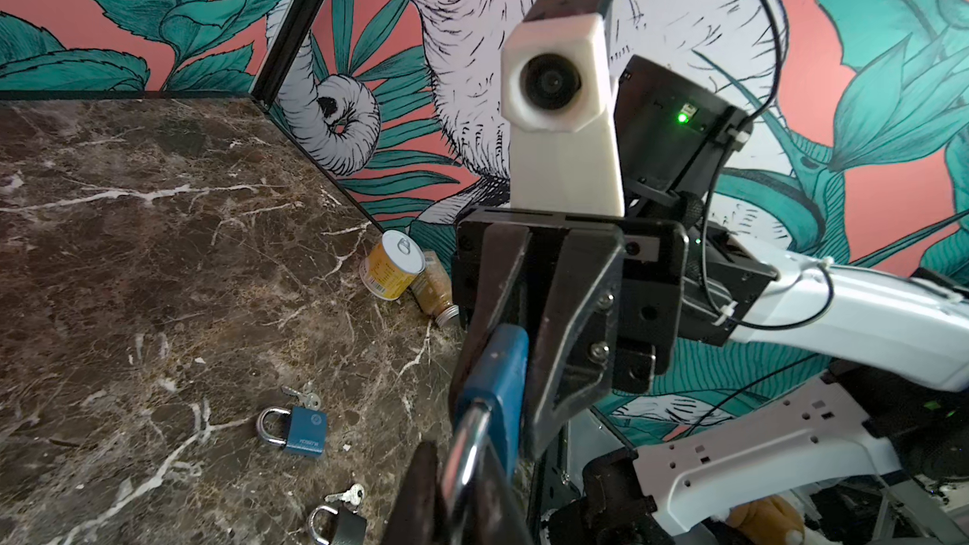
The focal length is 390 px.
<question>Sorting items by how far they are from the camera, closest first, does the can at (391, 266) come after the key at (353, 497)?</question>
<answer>yes</answer>
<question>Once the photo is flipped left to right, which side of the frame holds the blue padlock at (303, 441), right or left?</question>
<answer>right</answer>
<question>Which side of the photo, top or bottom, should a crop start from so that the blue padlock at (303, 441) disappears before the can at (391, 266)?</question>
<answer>bottom</answer>
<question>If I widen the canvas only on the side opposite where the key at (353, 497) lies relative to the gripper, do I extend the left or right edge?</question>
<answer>right</answer>
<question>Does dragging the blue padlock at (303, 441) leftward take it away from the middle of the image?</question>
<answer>yes</answer>
